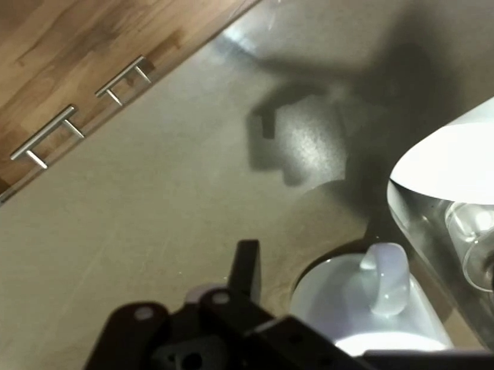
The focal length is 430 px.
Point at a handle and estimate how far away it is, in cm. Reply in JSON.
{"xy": [383, 260], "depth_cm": 18.0}
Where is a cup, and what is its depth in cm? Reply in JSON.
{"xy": [478, 224], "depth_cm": 40.9}
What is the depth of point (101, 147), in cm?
21.5
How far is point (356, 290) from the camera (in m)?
0.21
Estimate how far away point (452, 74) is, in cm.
19.6
